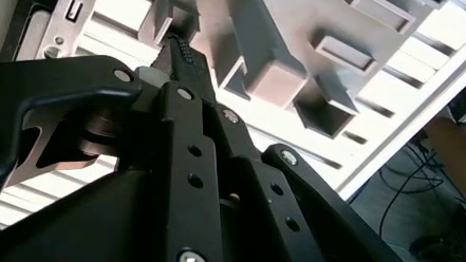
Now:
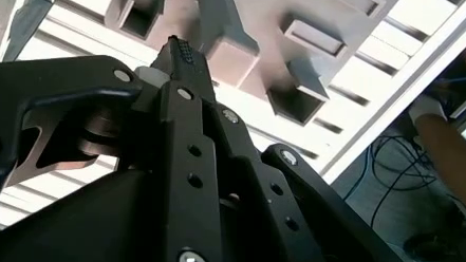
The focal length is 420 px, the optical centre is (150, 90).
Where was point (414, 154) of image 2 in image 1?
[422, 157]
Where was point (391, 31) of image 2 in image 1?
[419, 46]
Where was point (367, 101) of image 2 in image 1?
[392, 113]
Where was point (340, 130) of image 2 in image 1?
[365, 141]
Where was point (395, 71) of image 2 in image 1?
[421, 84]
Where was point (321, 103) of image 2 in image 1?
[351, 116]
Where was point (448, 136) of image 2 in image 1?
[458, 139]
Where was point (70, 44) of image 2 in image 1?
hidden
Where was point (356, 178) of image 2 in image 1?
hidden
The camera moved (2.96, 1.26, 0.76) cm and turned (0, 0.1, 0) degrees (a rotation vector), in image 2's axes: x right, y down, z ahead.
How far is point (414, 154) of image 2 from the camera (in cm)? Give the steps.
Match in image 1: (422, 157)
Lens distortion: small
Without the rotation = (422, 157) rotated by (0, -0.1, 0) degrees = (421, 157)
Disparity in x = 421 - 414 = 7 px, too small to triangulate
Depth: about 147.5 cm
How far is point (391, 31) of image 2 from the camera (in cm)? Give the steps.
Match in image 1: (419, 46)
Lens distortion: small
Without the rotation = (419, 46) rotated by (0, -0.1, 0) degrees = (418, 46)
Disparity in x = 418 - 391 = 27 px
Pixels from centre = 418 - 150 = 268 px
Depth = (focal length * move right - pixels from centre * move ahead) / disparity = (420 * 2.96 - 268 * 0.76) / 27 = (1243.2 - 203.68) / 27 = 1039.52 / 27 = 38.5 cm
